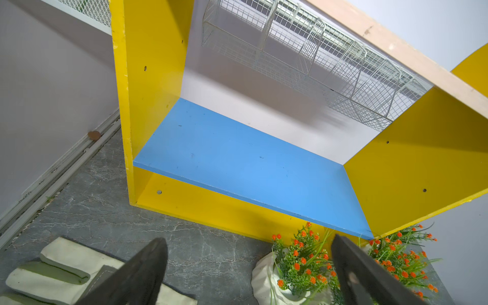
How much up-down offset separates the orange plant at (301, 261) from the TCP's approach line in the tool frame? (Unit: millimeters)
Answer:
Down by 172 mm.
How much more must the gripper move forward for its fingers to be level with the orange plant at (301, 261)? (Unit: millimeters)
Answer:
99 mm.
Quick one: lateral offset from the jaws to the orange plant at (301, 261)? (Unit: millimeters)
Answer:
Right by 86 mm.
